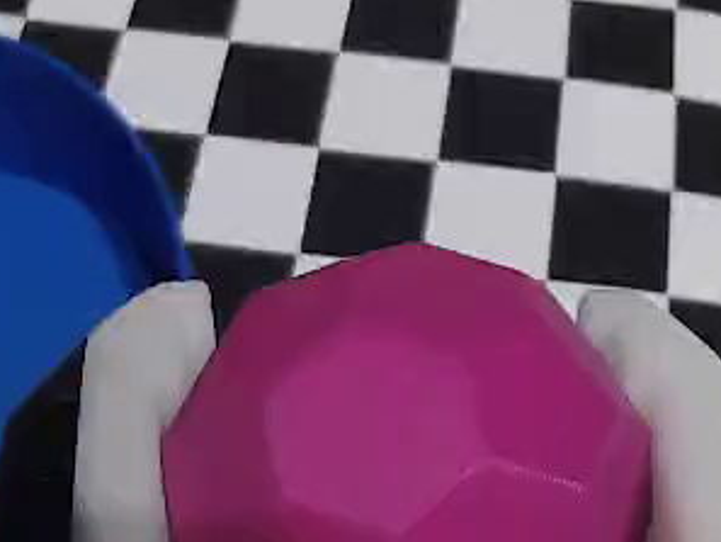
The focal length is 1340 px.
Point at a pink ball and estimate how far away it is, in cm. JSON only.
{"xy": [404, 453], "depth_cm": 8.4}
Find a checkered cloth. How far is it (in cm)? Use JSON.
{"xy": [571, 3], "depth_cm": 24.8}
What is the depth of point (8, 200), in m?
0.218
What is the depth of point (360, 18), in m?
0.243
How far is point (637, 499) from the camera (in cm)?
9.1
